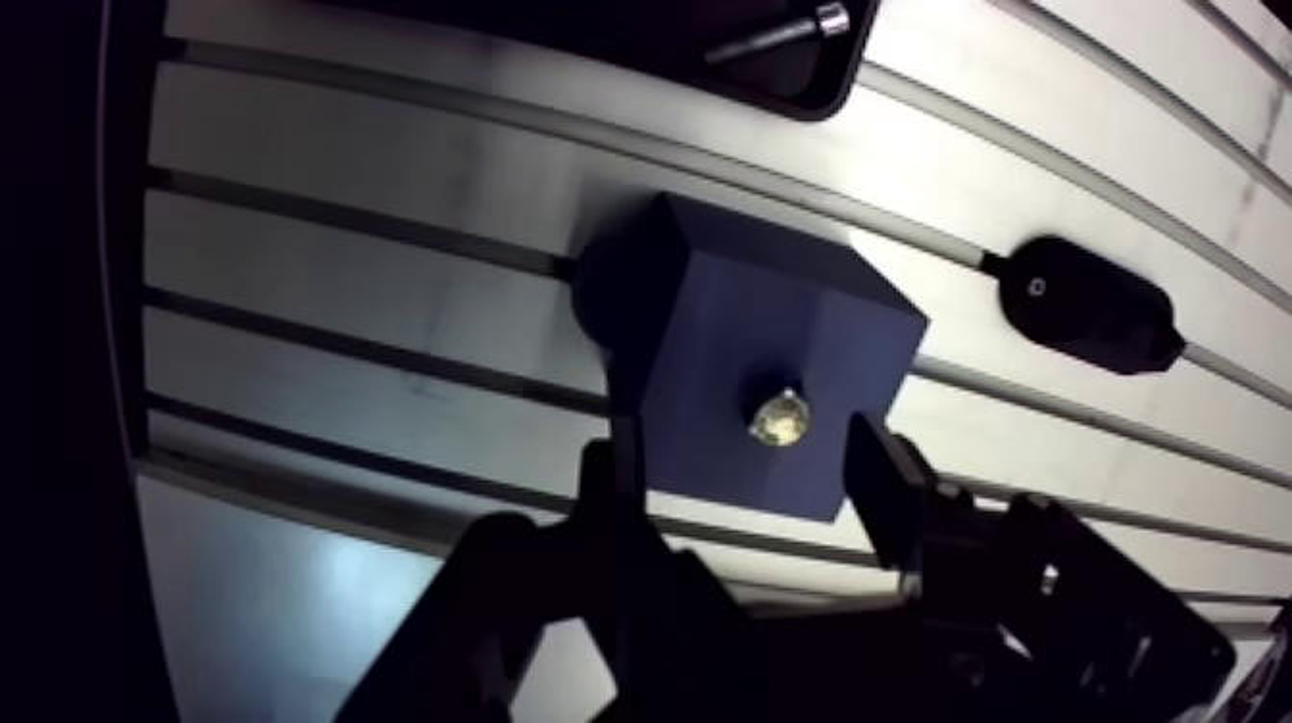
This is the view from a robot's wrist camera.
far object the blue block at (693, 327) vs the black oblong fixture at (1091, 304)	black oblong fixture
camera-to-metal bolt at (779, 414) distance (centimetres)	20
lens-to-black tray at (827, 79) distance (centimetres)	22
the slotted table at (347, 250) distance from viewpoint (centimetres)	25
